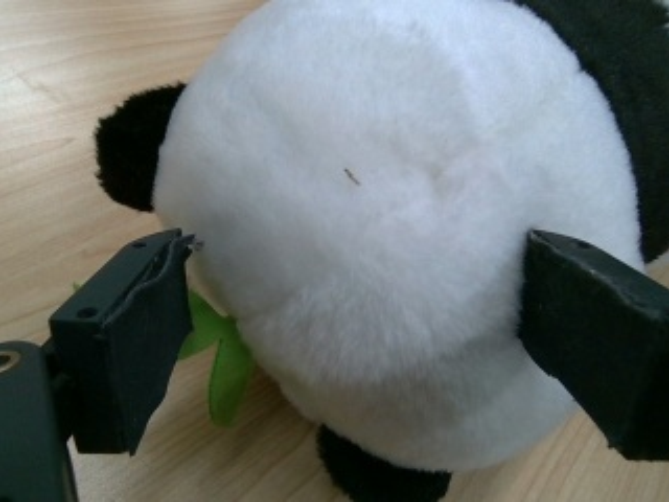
Which one is closer up, the spot at pixel <609, 425> or the spot at pixel <523, 157>?
spot at pixel <609, 425>
Report the depth value at the spot at pixel <448, 254>. [inches] Round it.
4
Pick the farther one: the spot at pixel <580, 308> or the spot at pixel <398, 331>.
spot at pixel <398, 331>
the depth at the spot at pixel <594, 304> in inches? Round it.
3
How far is the spot at pixel <523, 157> located from the spot at pixel <448, 254> in inches? Round it.
1
